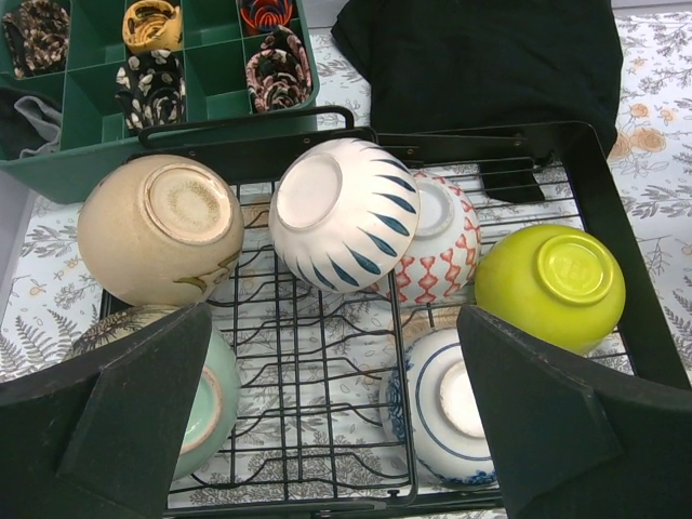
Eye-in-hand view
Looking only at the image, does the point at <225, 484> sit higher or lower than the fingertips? Lower.
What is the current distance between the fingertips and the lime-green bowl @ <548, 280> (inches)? 8.0 inches.
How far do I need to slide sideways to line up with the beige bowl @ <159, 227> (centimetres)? 11.0 centimetres left.
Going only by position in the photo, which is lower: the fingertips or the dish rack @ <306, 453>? The dish rack @ <306, 453>.
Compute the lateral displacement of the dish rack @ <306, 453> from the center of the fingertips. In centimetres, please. 2.3 centimetres left.
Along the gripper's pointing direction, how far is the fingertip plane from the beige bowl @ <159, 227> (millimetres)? 102 millimetres.
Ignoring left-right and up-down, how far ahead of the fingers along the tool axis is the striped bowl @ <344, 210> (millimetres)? 109 millimetres.
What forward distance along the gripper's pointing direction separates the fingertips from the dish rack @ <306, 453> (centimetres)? 1.5 centimetres.
